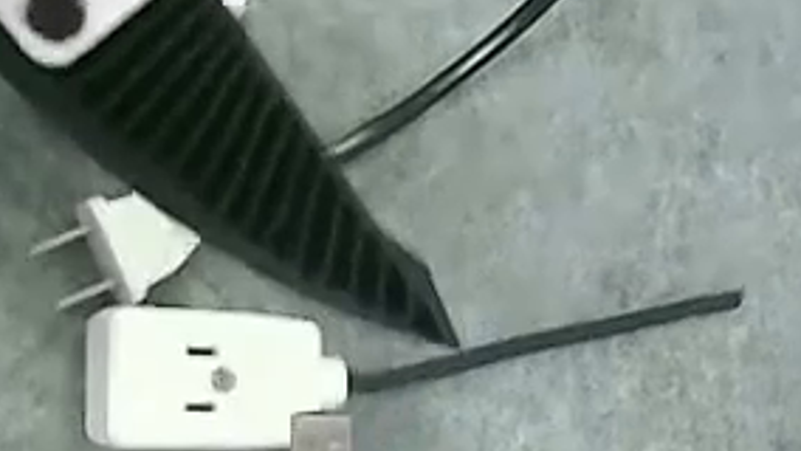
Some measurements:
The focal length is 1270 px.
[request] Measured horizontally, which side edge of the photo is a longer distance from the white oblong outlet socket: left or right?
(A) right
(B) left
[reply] A
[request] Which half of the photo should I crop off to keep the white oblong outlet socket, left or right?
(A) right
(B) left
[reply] A
